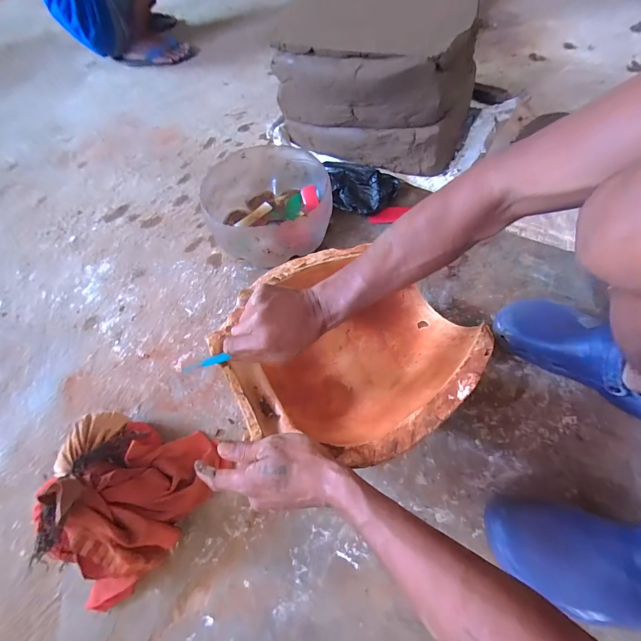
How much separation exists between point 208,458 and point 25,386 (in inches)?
14.97

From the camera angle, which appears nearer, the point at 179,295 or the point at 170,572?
the point at 170,572

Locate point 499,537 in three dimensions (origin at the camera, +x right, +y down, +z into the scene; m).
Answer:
(0.215, 0.260, 0.389)

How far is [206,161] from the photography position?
2.766 feet

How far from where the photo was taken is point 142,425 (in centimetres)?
50.2

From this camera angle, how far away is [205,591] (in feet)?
1.399

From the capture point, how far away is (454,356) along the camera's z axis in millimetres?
451

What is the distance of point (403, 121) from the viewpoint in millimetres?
676

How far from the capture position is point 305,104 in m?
0.738

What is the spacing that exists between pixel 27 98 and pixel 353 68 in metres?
1.056

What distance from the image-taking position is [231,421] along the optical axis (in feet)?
1.727

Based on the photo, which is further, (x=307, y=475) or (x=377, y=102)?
(x=377, y=102)

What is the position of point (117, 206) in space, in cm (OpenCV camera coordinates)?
(-49.6, -27.9, 79.2)

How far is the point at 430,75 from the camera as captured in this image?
60.1 centimetres

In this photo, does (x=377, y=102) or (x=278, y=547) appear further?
(x=377, y=102)

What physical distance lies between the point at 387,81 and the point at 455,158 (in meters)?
0.289

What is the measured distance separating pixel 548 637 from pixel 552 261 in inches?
23.68

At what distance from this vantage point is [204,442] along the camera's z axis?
500mm

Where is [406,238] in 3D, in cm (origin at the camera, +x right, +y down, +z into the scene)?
(9.7, -9.2, 36.5)

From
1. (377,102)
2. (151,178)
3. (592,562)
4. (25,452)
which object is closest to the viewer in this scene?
(592,562)

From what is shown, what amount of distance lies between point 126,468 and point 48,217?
0.685 metres

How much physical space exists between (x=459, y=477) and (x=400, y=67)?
692mm

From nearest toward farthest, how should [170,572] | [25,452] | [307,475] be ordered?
[307,475] → [170,572] → [25,452]
